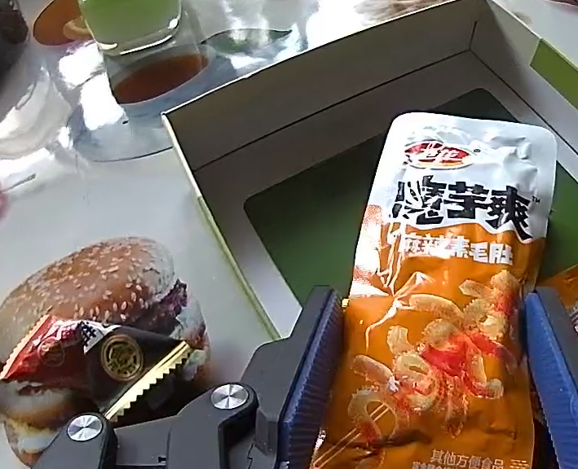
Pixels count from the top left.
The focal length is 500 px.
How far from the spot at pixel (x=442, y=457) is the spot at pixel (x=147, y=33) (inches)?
Around 8.9 inches.
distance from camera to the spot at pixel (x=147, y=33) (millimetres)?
Roughly 233 millimetres from the viewpoint.
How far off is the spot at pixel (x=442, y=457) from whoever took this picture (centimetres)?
About 9.8 centimetres from the camera.
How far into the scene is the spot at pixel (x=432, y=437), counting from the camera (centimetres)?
The spot at pixel (x=432, y=437) sits about 10.0 centimetres away.
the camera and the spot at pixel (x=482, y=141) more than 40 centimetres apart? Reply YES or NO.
NO.
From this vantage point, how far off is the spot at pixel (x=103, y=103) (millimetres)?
Around 228 millimetres.
